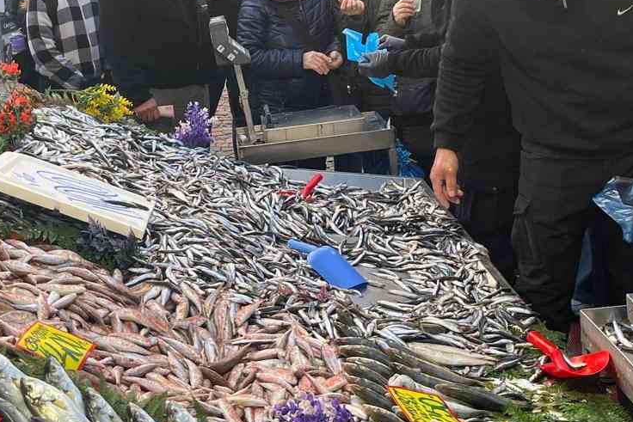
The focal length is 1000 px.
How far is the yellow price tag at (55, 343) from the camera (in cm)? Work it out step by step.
Edge pixels: (23, 331), (86, 359)
Real size: about 20.2 cm
Apparent size = sqrt((86 - 23)^2 + (359 - 331)^2) = 69 px
Depth = focal length * real size / apparent size = 1000 * 20.2 / 69 = 292.8 cm
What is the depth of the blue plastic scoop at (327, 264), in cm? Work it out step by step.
Edge pixels: (288, 240), (366, 285)
Real size: about 34.6 cm
Apparent size = sqrt((366 - 288)^2 + (285 - 240)^2) = 90 px
Depth = focal length * real size / apparent size = 1000 * 34.6 / 90 = 384.4 cm
